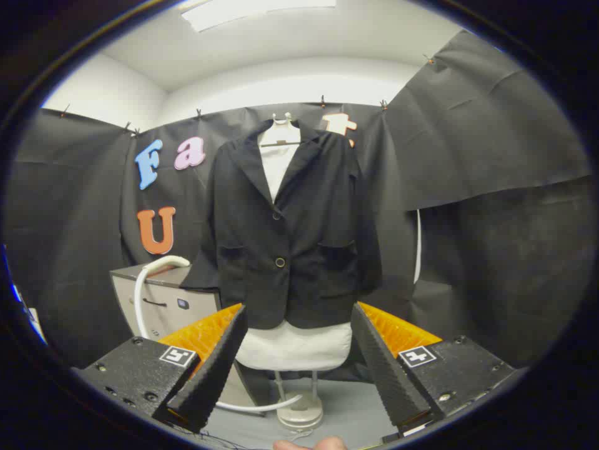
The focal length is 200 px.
**Question:** distance the black jacket at (288, 231) and the grey box-like cabinet at (173, 303)
In centimeters, please. Number only.
**Answer:** 44.7

**Question:** Could you estimate how far the black jacket at (288, 231) is from the camera? In centimeters, please. Number only.
**Answer:** 49.9

**Question:** Please compute the straight-line distance between the surface at (350, 257) and the surface at (433, 237). In centimeters, please. Number only.
**Answer:** 60.0

